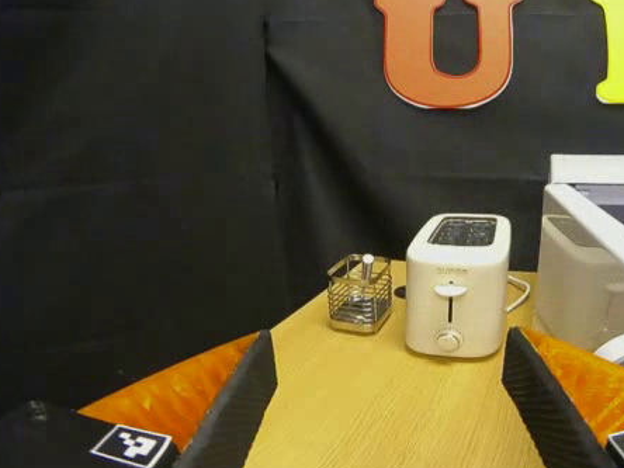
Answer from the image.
### What's the straight distance from point column 335, row 347 over to point column 339, row 155? Use centimeters.
51.6 centimetres.

### What's the straight distance from point column 336, row 308 over to point column 189, row 328? Use centimeters.
42.2 centimetres.

### What's the straight distance from point column 23, row 80 over to point column 349, row 427? Use centimeters.
70.8 centimetres.

### What's the camera's distance to point column 23, row 80? Use centimeters.
58.2 centimetres.

### Is point column 349, row 427 set back farther from the camera than point column 189, row 328?
No.

